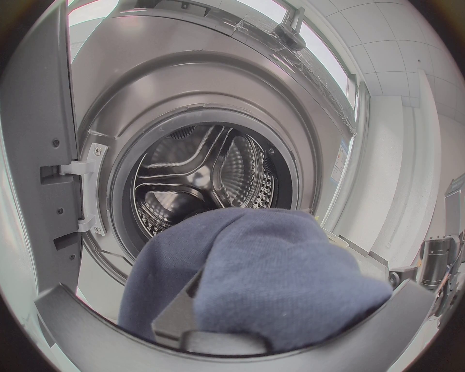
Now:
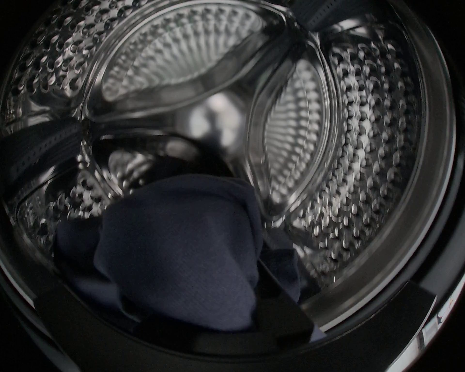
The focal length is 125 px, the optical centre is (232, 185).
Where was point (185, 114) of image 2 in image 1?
[186, 176]
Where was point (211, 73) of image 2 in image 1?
[194, 159]
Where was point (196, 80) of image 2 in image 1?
[188, 163]
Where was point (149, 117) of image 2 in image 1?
[171, 178]
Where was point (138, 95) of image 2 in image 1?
[164, 169]
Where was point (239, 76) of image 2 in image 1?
[205, 159]
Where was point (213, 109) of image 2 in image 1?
[197, 174]
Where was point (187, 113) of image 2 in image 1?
[187, 176]
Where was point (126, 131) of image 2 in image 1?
[159, 184]
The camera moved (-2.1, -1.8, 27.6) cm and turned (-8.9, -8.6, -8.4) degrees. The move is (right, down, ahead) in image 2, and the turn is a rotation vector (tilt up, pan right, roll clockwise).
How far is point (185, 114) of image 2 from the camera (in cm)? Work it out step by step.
In image 1: (186, 176)
Lens distortion: too large to triangulate
Depth: about 14.6 cm
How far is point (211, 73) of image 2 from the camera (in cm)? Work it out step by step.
In image 1: (194, 159)
Lens distortion: too large to triangulate
Depth: about 12.5 cm
